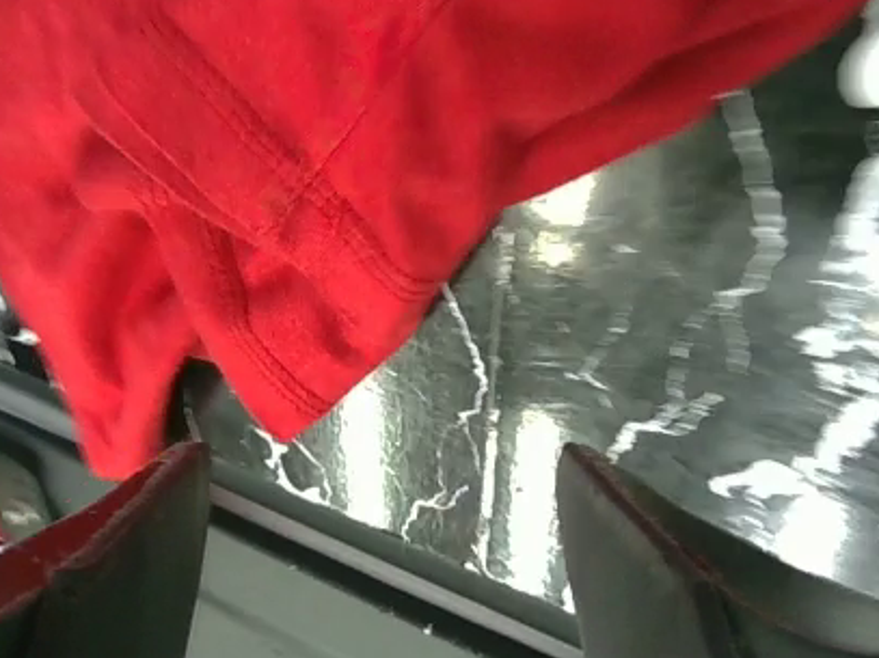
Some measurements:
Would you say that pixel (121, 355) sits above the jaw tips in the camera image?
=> Yes.
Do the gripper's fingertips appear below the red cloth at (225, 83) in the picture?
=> Yes.
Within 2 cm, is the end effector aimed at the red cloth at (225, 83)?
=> No.
